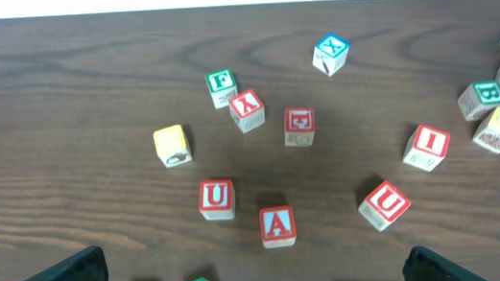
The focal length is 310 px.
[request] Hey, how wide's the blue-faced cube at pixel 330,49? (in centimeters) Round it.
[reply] It's about 4 centimeters across.
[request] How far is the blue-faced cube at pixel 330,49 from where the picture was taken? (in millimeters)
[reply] Its depth is about 368 millimeters.
